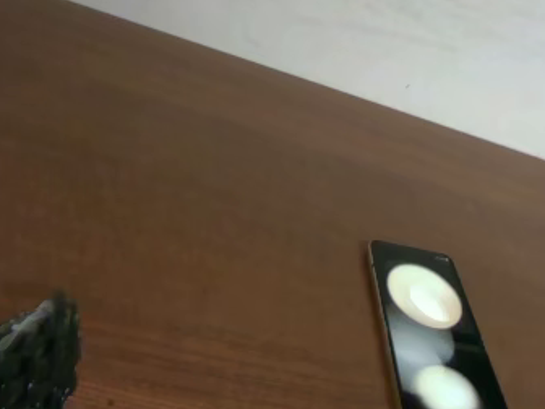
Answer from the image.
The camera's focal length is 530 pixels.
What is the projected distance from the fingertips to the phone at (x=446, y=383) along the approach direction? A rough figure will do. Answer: About 0.15 m.
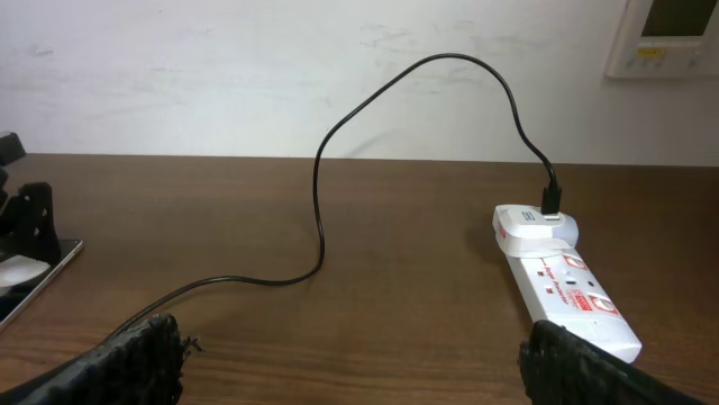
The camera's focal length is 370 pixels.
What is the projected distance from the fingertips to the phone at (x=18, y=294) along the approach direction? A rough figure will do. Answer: About 0.20 m.
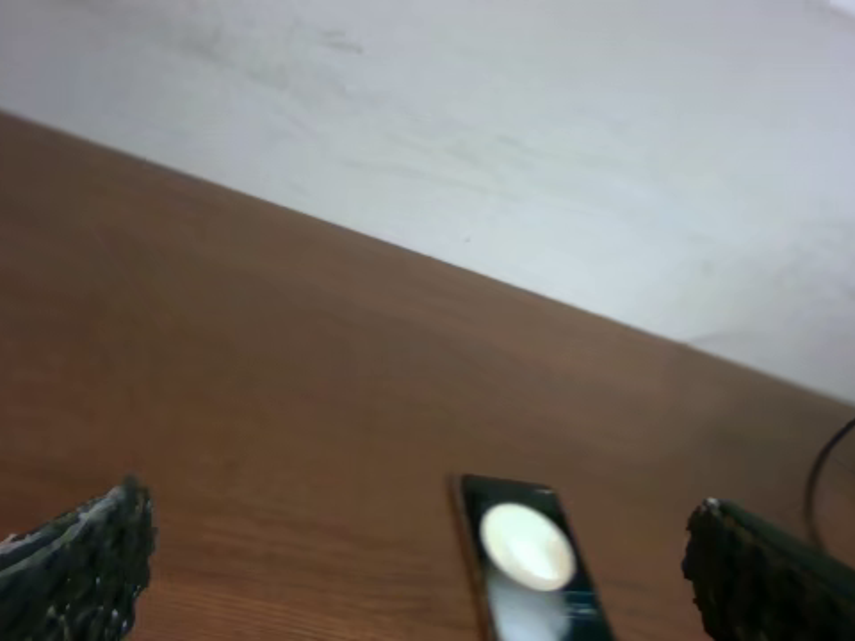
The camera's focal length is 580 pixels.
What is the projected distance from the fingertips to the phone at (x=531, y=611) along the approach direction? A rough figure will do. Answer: About 0.13 m.
